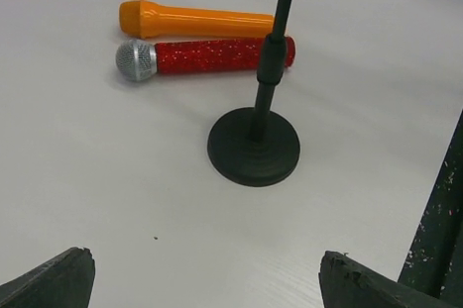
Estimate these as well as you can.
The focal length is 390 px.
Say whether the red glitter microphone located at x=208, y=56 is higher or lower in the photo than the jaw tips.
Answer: Higher
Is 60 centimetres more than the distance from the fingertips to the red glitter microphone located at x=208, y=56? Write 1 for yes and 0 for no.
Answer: 1
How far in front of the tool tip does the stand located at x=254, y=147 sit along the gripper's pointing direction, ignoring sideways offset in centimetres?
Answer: 25.7 centimetres
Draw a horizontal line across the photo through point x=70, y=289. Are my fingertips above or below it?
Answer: Above
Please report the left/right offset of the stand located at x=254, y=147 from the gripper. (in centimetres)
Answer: Right by 5.1 centimetres
